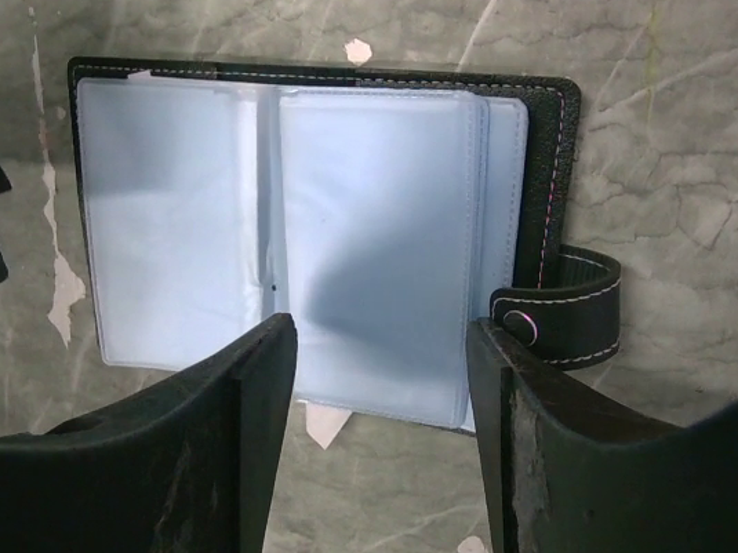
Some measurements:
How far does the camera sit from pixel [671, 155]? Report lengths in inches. 4.9 in
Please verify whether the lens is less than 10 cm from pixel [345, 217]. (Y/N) N
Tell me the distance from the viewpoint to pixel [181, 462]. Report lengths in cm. 7.8 cm
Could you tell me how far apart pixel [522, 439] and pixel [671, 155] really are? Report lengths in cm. 8.2 cm
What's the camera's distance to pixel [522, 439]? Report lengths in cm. 8.7 cm
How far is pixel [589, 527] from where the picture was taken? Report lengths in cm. 6.0 cm
